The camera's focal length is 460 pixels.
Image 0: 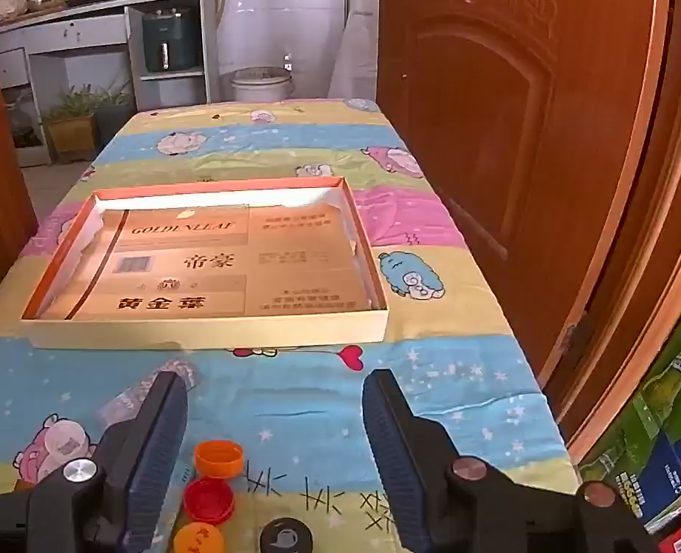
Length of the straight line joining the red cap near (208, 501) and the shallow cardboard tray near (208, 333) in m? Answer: Roughly 0.133 m.
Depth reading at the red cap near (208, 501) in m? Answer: Roughly 0.236 m.
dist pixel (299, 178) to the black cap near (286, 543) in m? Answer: Roughly 0.389 m.
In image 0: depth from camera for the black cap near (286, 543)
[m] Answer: Roughly 0.218 m.
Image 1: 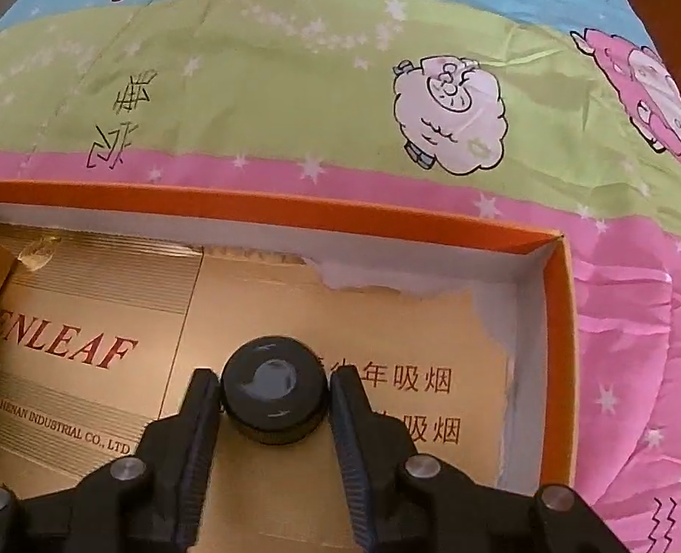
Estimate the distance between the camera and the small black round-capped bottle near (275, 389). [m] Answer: Roughly 0.117 m.
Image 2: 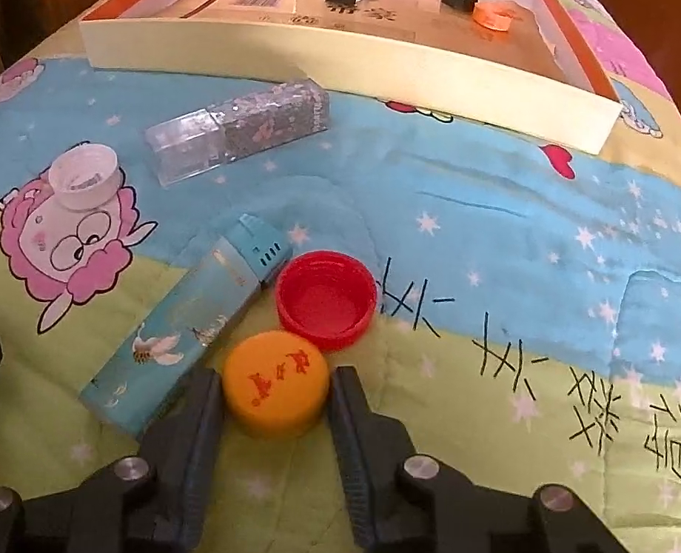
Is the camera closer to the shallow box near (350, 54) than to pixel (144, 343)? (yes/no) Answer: No.
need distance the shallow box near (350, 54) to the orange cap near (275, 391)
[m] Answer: Roughly 0.161 m.
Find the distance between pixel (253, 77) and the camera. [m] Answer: Roughly 0.219 m.
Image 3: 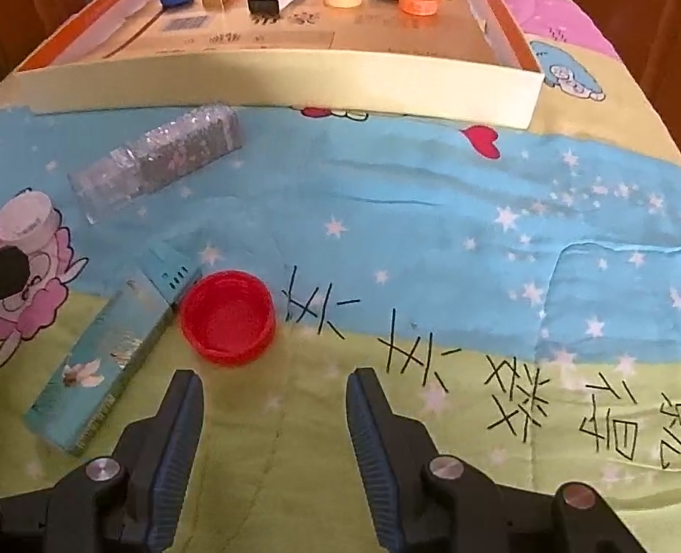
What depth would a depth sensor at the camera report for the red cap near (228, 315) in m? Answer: Roughly 0.147 m.
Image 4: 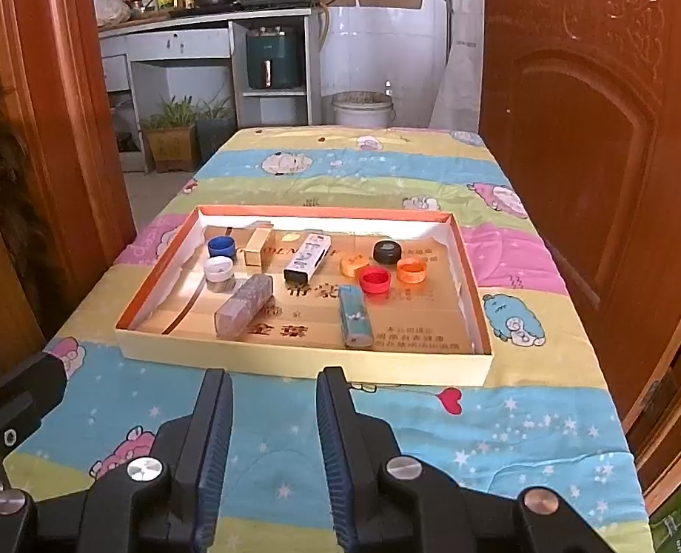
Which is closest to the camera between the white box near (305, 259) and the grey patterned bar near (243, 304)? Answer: The grey patterned bar.
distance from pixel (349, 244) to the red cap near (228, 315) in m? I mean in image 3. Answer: Roughly 0.052 m.
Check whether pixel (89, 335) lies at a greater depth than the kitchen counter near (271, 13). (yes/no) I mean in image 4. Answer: No.
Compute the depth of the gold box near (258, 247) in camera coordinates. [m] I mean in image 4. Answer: Roughly 0.464 m.
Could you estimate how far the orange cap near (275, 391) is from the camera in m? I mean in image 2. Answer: Roughly 0.114 m.
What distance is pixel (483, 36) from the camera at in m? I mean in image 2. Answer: Roughly 0.270 m.
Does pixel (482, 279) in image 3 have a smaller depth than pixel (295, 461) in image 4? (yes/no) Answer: Yes.
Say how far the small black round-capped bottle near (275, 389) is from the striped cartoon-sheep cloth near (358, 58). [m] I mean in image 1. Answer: Roughly 0.152 m.
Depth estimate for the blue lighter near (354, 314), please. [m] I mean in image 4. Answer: Roughly 0.374 m.
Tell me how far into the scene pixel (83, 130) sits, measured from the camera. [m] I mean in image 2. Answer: Roughly 0.188 m.
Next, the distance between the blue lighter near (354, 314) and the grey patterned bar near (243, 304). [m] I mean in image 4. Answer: Roughly 0.092 m.
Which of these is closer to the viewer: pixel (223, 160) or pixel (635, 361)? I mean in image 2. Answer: Pixel (635, 361).
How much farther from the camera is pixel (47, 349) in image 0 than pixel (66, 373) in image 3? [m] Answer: 0.195 m.
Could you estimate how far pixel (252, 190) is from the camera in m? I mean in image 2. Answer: Roughly 0.171 m.
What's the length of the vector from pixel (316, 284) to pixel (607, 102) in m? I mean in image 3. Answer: Roughly 0.229 m.
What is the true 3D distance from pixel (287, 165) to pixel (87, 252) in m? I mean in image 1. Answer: Roughly 0.082 m.
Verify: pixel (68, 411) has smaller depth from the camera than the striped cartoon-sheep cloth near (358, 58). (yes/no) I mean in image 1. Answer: Yes.
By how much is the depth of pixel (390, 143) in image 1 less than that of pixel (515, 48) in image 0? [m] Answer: 0.521 m.
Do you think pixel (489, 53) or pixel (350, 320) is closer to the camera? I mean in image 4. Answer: Pixel (350, 320).
